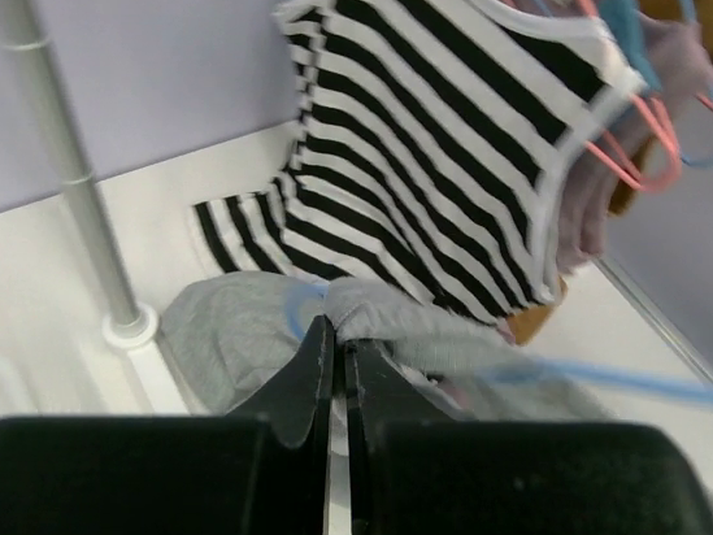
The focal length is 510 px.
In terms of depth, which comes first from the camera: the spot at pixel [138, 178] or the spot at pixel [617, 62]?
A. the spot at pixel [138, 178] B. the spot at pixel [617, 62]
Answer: B.
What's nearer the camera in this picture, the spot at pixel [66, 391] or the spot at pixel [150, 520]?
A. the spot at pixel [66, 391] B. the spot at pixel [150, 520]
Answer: B.
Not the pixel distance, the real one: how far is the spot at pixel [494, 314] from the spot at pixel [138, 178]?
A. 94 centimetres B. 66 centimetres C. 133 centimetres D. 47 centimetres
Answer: D.
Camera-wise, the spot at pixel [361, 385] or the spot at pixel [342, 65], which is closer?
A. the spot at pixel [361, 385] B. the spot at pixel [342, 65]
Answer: A.
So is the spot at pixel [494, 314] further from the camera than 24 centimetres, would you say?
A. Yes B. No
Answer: A.
